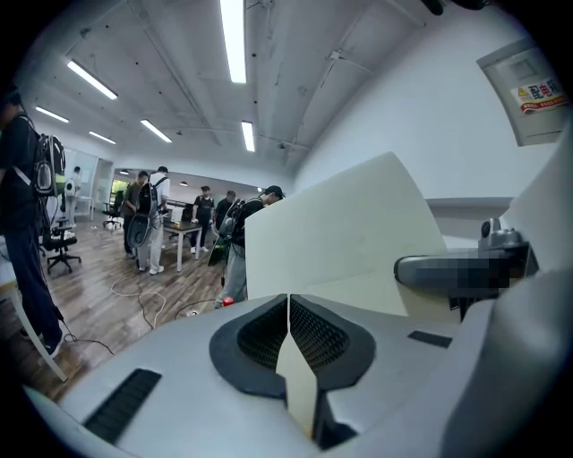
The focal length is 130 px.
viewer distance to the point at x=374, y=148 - 0.97 m
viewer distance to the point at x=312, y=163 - 2.70 m
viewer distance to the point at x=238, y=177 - 4.18 m
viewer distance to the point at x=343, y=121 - 1.57 m
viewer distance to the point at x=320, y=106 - 1.73 m
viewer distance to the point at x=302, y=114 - 2.14 m
